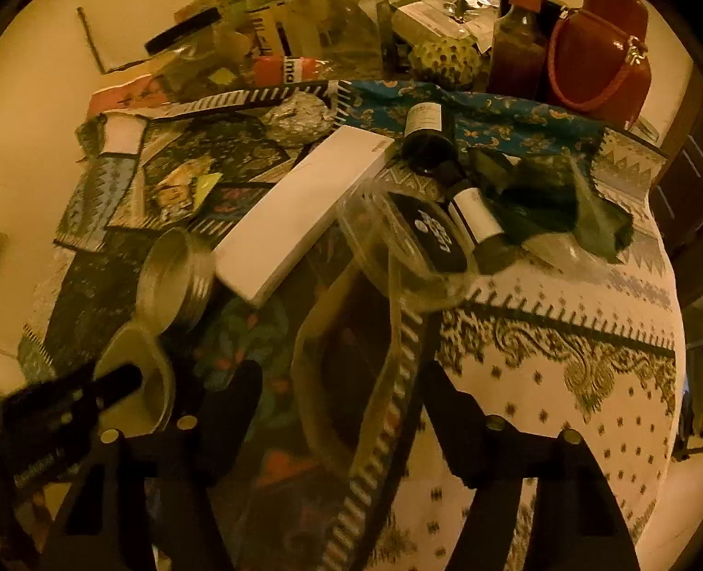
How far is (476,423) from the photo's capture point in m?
0.072

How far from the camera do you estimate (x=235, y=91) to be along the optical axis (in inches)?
8.27

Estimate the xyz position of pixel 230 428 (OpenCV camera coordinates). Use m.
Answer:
(-0.037, 0.044, 0.073)

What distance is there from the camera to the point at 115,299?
0.615 ft

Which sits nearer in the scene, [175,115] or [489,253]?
[489,253]

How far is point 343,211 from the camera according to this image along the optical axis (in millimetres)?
175

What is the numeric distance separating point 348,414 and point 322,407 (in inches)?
0.54

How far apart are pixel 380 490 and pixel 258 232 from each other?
0.530ft

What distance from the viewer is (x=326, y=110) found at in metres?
0.198

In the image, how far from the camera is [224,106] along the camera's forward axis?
0.214 metres

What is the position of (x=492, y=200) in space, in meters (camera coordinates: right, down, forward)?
(0.079, -0.048, 0.138)

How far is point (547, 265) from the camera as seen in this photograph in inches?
5.83

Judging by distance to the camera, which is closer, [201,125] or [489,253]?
[489,253]

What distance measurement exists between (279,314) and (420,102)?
0.211 meters

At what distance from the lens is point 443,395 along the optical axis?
0.088 metres

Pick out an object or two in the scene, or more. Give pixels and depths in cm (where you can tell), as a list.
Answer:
- desk (577, 396)
- clear plastic container (346, 359)
- long white box (300, 212): 17.3 cm

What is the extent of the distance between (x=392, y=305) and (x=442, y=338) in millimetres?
32

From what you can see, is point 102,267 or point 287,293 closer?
point 287,293
